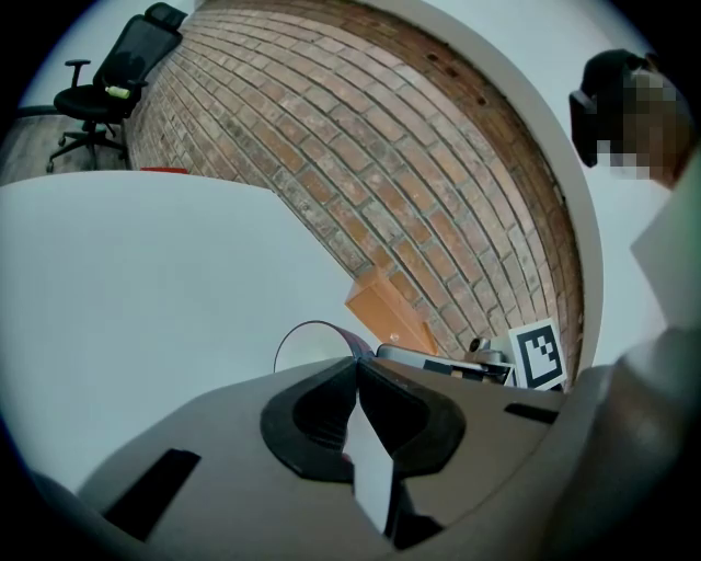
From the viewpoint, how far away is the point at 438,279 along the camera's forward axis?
0.418 meters

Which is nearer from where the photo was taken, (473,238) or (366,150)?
(366,150)

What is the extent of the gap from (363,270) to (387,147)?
318mm

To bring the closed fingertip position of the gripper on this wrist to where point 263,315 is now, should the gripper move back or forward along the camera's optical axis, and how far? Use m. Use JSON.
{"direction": "forward", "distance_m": 0.058}

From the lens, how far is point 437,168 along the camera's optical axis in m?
0.332

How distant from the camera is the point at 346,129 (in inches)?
13.01

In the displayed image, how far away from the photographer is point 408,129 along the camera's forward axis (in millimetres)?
311

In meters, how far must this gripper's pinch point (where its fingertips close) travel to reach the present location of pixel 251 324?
0.116

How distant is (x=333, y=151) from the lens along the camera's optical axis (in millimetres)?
353

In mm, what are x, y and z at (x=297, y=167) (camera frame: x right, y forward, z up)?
(-145, 376, 294)

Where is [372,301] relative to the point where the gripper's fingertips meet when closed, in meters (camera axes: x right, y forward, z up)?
(0.031, 0.203, 0.009)

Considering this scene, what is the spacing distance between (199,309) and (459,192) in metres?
0.519

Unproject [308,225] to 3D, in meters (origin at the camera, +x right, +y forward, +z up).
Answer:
(-0.118, 0.422, 0.143)

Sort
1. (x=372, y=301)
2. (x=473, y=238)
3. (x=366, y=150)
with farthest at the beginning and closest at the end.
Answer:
(x=473, y=238)
(x=366, y=150)
(x=372, y=301)

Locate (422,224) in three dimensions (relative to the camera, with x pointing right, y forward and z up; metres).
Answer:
(0.172, 0.381, 0.136)

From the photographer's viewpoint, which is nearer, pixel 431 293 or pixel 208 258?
pixel 208 258

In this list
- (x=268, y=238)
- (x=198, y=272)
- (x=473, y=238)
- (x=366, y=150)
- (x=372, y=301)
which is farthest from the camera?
(x=473, y=238)

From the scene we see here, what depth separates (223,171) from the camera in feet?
1.311

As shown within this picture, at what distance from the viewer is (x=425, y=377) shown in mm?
75

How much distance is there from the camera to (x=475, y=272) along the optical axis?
1.295 feet

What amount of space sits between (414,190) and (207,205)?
0.415 m

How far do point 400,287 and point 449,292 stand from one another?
0.467 ft

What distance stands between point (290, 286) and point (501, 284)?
0.552 metres

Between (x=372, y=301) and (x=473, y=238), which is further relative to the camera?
(x=473, y=238)

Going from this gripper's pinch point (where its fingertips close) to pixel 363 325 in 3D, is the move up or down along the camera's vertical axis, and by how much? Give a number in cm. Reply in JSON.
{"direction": "down", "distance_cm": 4.3}

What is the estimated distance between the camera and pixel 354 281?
1.465 ft

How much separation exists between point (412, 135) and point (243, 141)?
0.484m
